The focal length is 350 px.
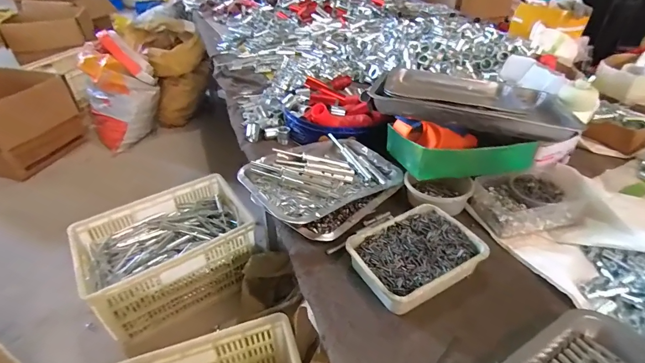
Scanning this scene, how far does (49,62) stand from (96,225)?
151.7 cm

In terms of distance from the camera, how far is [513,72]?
0.843 m

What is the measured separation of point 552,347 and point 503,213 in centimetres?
20.6

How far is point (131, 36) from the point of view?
190.4cm

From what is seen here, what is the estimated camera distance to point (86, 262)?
978 millimetres

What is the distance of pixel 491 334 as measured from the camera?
44.6cm

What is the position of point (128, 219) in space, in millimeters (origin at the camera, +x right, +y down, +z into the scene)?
(-600, 117, 1093)

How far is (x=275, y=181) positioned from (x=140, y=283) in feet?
1.809

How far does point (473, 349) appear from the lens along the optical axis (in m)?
0.432

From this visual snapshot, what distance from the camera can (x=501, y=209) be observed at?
564mm

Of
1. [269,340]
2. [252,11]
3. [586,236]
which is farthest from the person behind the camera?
[252,11]

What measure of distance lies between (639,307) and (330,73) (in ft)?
2.510

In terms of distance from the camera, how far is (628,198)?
545mm

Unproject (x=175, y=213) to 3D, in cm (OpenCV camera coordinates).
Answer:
(-48.4, 10.7, 116.3)

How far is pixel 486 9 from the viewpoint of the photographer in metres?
1.837

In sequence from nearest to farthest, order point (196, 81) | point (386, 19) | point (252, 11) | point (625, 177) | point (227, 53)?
point (625, 177)
point (227, 53)
point (386, 19)
point (252, 11)
point (196, 81)

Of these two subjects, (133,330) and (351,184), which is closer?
(351,184)

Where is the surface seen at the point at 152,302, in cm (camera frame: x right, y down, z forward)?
(-46.4, 32.8, 96.1)

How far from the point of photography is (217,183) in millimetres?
1208

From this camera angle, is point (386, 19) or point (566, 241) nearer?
point (566, 241)

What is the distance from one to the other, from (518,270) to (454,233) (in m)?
0.104

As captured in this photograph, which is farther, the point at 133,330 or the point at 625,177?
the point at 133,330

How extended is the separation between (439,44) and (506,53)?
6.44 inches
